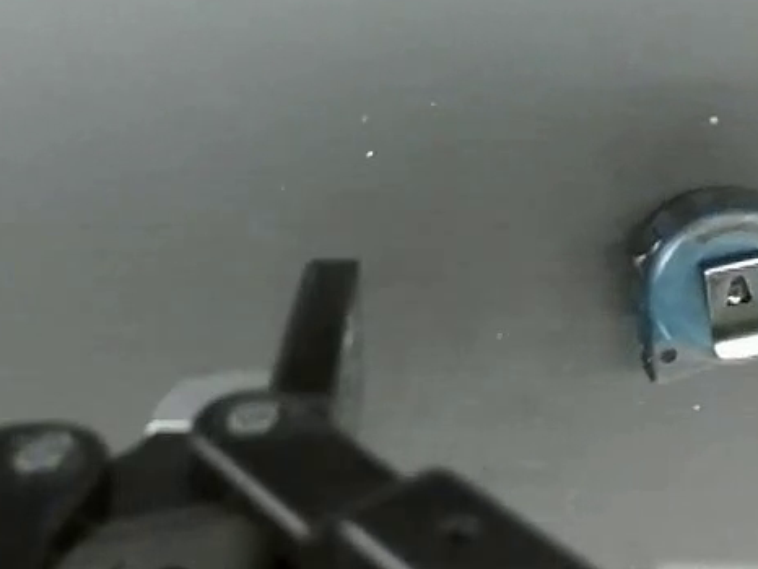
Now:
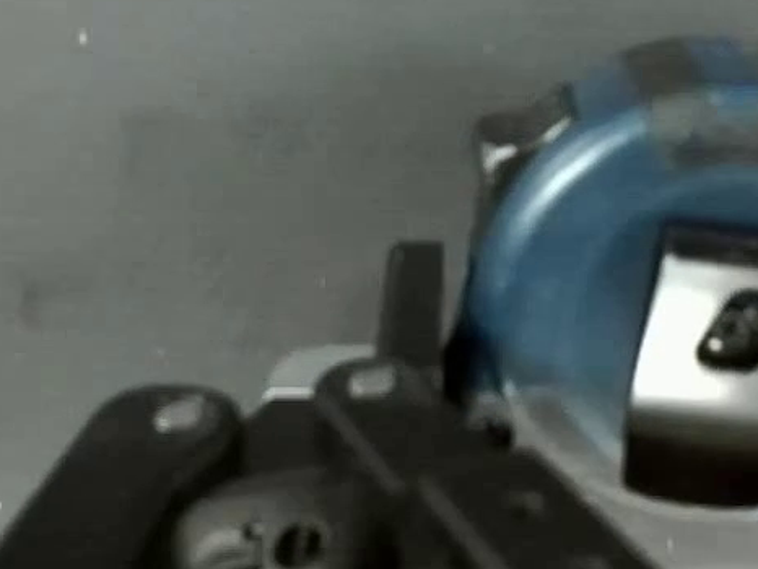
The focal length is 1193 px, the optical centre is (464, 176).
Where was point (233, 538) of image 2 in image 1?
on the gripper
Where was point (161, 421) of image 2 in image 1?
on the gripper
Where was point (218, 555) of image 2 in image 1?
on the gripper
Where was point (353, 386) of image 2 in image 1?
on the gripper
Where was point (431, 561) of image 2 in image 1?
on the gripper
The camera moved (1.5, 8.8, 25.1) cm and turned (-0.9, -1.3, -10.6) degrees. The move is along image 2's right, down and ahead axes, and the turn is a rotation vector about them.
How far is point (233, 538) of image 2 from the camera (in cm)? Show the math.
Same point in image 1: it moves with the camera, so can't triangulate
Estimated depth ~ 11.2 cm
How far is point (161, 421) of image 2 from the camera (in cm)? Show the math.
Same point in image 1: it moves with the camera, so can't triangulate
Estimated depth ~ 11.1 cm
